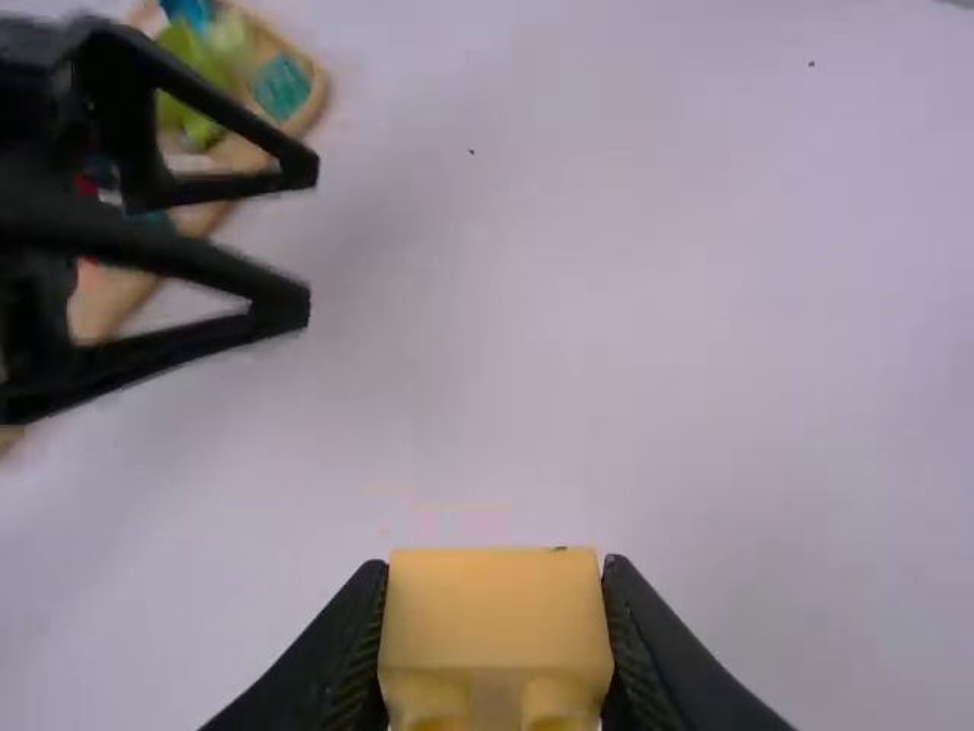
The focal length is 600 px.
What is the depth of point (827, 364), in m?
0.23
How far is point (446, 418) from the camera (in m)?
0.29
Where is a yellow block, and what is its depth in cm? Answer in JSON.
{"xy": [495, 635], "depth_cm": 8.1}
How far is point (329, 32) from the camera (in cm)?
42.8
